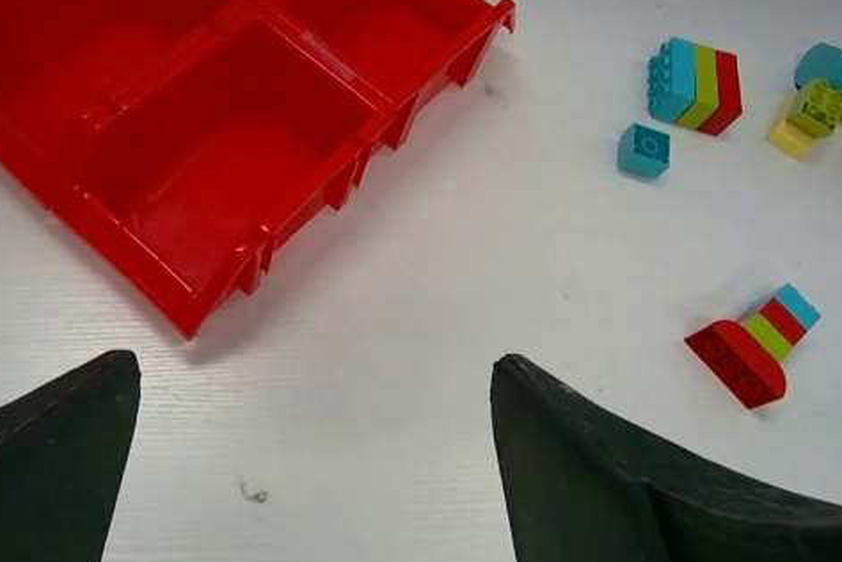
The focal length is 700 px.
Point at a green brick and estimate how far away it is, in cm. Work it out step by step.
Location: (818, 107)
Edge pixels: (798, 95), (838, 121)
Size in pixels = √((838 - 798)² + (121 - 95)²) = 48 px
Real size ≈ 3.6 cm
Distance = focal length × real size / size in pixels = 700 × 3.6 / 48 = 52.5 cm
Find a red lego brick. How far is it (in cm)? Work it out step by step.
Location: (723, 345)
Edge pixels: (722, 379), (759, 344)
Size in pixels = √((759 - 722)² + (379 - 344)²) = 51 px
Real size ≈ 3.4 cm
Distance = focal length × real size / size in pixels = 700 × 3.4 / 51 = 46.7 cm
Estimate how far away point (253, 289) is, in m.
0.424
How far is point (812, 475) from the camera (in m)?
0.456
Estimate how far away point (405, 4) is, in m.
0.560
